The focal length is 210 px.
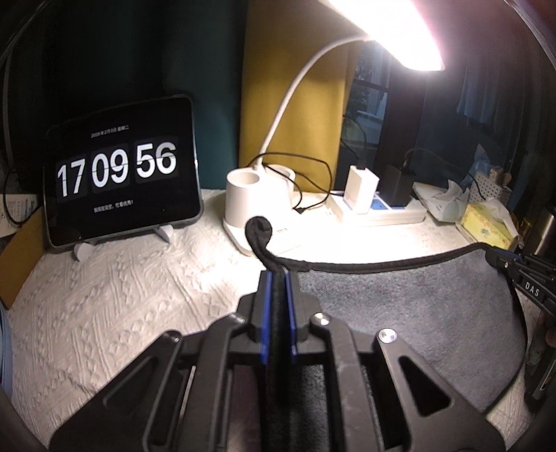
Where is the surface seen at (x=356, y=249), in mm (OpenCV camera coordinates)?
(105, 33, 263)

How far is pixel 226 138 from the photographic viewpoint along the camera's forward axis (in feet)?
0.977

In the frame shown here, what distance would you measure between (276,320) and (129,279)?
0.183 m

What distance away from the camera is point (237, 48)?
21.0cm

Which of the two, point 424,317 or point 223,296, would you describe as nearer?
point 424,317

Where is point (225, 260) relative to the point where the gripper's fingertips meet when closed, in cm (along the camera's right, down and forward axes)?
(-5.7, 0.6, 9.9)

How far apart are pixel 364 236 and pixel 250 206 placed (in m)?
0.165

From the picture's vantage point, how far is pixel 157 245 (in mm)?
234

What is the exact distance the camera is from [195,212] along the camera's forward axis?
0.871ft

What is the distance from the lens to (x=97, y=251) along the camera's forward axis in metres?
0.206

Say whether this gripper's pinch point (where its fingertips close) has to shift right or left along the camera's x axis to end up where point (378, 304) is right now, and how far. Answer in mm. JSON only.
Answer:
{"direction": "right", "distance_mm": 66}

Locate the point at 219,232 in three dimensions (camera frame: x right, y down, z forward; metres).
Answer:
(-0.074, 0.011, 0.268)

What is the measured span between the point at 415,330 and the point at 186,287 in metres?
0.203

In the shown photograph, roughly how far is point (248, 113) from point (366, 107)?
34.7 centimetres

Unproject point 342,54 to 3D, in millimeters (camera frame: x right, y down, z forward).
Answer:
(82, -208, 191)

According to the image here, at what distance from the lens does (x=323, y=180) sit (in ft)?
1.087

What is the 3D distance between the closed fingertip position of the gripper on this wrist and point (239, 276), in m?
0.093

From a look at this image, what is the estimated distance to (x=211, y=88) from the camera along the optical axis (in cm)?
24.3

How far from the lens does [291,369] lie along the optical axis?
3.27 inches

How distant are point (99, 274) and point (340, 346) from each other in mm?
258

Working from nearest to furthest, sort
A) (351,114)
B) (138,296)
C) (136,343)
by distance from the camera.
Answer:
1. (136,343)
2. (138,296)
3. (351,114)

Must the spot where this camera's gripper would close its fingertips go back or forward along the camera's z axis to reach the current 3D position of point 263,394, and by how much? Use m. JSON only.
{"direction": "back", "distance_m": 0.058}

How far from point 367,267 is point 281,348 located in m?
0.082

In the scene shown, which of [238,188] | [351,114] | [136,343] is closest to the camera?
[136,343]

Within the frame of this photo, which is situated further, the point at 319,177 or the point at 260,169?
the point at 319,177

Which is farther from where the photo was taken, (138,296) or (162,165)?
(162,165)

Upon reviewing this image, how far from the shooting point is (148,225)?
0.240m
